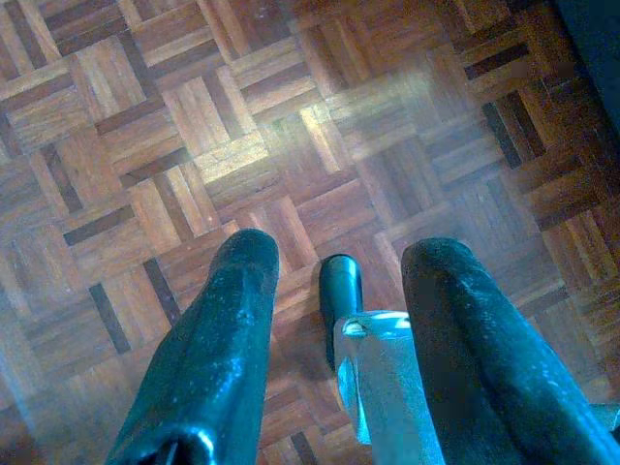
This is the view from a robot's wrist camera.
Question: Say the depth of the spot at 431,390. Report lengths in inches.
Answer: approximately 3.0 in

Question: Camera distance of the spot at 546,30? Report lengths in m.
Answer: approximately 0.690 m

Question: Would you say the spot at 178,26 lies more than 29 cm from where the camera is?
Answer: yes

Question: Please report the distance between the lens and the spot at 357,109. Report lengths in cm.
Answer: approximately 68.3 cm

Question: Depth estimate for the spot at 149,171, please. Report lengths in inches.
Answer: approximately 26.7 in

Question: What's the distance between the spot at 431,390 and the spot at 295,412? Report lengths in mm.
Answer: approximately 662 mm

